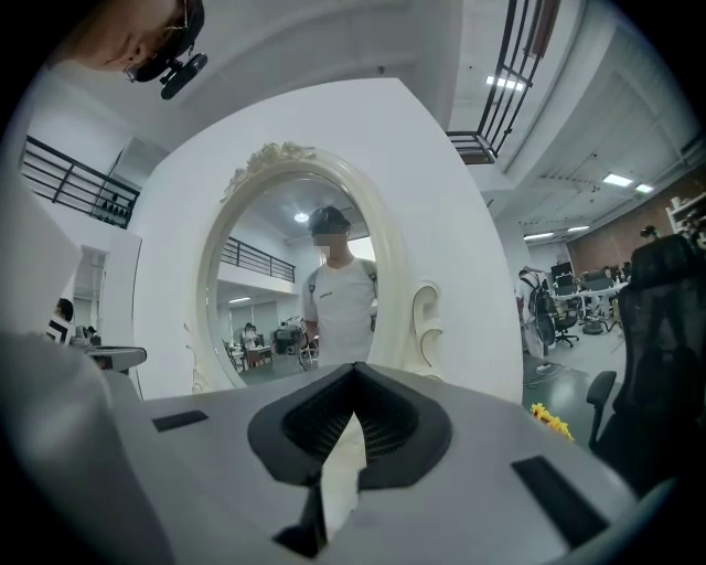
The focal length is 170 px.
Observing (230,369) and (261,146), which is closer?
(230,369)

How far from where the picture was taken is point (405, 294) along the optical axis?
0.766ft

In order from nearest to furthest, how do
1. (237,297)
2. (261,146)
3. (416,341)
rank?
(416,341)
(237,297)
(261,146)

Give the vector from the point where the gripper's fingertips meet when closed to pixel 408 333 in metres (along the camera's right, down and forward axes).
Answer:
(0.085, 0.021, 0.120)

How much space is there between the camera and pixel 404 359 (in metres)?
0.224

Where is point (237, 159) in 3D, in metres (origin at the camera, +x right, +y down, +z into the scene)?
(-0.398, -0.420, 0.425)

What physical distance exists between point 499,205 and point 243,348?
322.7 cm

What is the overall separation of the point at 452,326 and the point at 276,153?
539 mm

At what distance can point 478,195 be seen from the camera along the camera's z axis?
0.285m

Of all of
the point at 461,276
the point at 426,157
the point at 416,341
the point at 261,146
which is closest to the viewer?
the point at 416,341

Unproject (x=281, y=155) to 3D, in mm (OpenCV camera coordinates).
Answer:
(-177, -311, 332)

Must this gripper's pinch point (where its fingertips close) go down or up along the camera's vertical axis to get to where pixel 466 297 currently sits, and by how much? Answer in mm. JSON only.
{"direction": "up", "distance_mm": 27}

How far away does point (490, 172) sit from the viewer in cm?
162.4

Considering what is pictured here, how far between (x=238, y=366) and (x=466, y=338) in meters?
0.482

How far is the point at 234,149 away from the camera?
456 mm

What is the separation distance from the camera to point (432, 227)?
0.280 meters

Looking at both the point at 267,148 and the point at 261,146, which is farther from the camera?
the point at 261,146

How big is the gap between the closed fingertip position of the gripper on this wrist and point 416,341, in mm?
157

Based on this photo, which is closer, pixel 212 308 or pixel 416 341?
pixel 416 341

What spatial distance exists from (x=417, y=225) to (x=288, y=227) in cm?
27.5

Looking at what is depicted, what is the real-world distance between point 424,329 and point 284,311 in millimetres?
268

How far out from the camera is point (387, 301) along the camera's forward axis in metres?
0.237

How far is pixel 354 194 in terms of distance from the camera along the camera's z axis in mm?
278

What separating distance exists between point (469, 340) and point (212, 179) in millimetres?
882

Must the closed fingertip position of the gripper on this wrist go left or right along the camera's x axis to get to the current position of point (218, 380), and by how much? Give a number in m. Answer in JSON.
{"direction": "left", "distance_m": 0.315}

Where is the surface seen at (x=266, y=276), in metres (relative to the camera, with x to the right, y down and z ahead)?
(-0.198, -0.013, 0.352)

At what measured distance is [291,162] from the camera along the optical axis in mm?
332
